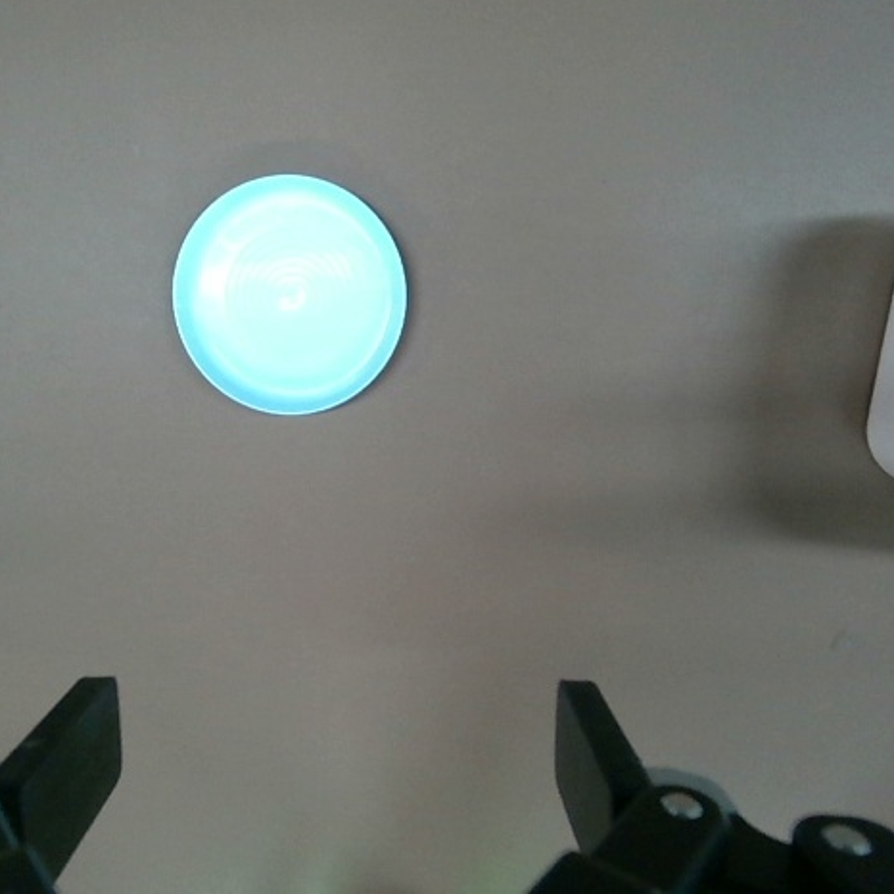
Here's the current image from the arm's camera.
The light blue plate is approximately 0.184 metres in width.
